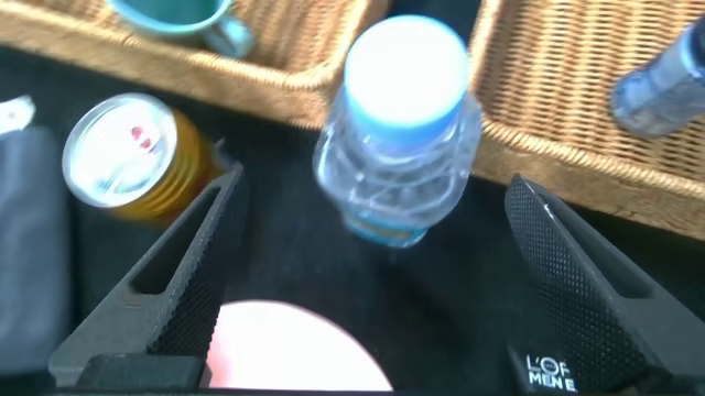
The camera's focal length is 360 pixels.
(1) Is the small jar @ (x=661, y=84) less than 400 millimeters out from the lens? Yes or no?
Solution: yes
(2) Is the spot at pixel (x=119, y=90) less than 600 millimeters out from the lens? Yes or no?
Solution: yes
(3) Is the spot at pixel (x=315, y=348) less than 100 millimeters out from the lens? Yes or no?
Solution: no
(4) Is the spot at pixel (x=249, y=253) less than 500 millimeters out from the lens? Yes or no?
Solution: yes
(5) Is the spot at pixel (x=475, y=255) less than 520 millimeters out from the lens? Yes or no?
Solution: yes
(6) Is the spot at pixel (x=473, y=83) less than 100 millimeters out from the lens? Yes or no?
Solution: no
